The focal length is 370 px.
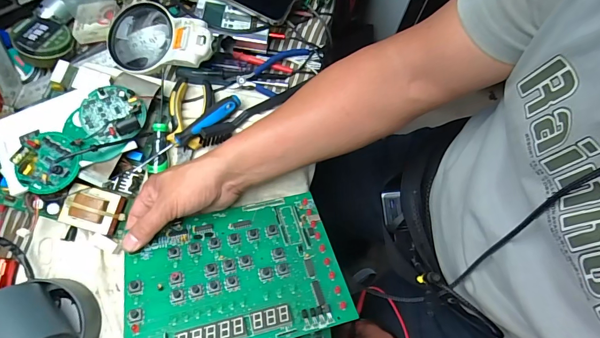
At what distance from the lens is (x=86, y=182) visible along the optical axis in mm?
430

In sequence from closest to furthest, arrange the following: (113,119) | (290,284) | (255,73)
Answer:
1. (290,284)
2. (113,119)
3. (255,73)

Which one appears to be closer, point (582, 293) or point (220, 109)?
point (582, 293)

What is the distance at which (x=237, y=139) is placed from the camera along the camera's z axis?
40.0 cm

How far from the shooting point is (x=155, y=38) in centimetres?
52.3

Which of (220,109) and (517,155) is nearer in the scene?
(517,155)

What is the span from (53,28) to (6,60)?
0.07m

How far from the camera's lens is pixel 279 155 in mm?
404

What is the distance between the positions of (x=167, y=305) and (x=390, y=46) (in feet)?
1.11

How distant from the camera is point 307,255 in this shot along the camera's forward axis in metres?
0.41

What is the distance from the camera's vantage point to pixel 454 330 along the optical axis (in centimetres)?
52.7

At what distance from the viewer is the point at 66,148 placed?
42.4cm

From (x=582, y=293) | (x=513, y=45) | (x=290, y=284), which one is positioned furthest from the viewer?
(x=290, y=284)

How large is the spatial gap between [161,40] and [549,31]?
1.531ft

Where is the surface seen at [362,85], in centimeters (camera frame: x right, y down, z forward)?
(6.3, -8.4, 37.8)

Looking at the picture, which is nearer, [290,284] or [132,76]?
[290,284]

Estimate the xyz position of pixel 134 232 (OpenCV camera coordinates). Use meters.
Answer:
(-0.172, 0.067, 0.388)

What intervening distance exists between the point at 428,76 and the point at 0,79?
0.52 m

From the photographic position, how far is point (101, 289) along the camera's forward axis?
0.43 metres

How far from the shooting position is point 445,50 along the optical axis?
0.34 metres

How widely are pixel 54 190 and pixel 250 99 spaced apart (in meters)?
0.25

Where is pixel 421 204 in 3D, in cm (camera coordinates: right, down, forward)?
(15.3, 4.5, 46.8)

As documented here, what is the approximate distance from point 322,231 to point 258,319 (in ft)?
0.40
